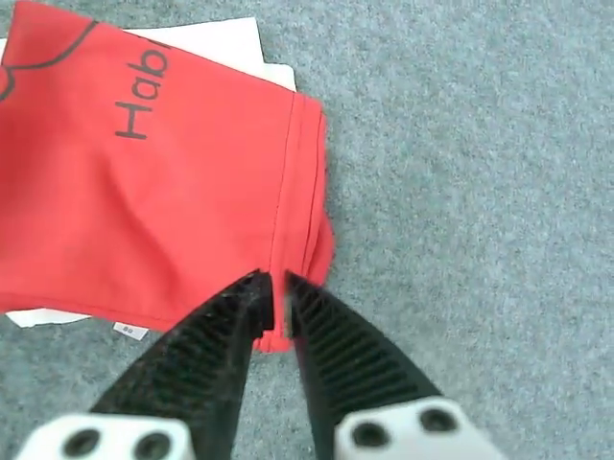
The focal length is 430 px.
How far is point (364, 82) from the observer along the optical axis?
0.30 metres

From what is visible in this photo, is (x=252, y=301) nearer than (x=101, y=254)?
Yes

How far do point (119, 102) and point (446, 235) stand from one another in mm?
222

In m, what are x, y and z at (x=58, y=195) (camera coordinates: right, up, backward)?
(-0.107, 0.013, -0.192)

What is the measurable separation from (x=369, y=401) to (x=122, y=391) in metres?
0.05

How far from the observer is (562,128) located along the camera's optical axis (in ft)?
1.17

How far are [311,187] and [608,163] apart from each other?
0.29 m

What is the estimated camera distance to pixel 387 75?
309 mm

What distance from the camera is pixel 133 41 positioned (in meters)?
0.21

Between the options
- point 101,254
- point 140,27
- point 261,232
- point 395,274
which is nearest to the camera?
point 101,254

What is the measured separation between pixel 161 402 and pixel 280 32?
256 millimetres

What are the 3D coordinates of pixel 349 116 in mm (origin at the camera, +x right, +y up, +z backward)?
(33, 73, -294)

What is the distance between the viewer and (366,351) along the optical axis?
99mm

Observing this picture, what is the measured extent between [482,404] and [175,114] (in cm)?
26.6

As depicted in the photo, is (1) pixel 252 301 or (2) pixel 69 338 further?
(2) pixel 69 338

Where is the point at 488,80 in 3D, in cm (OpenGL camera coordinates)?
(14.6, 11.2, -33.9)

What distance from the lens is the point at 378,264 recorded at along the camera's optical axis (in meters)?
0.28

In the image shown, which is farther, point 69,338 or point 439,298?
point 439,298

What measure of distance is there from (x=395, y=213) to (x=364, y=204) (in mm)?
24

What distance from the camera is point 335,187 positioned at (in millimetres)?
282

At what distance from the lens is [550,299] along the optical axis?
0.33 metres

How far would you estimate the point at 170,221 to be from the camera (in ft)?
0.68

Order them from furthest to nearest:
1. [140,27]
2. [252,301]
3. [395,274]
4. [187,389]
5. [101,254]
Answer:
[395,274] > [140,27] > [101,254] > [252,301] > [187,389]
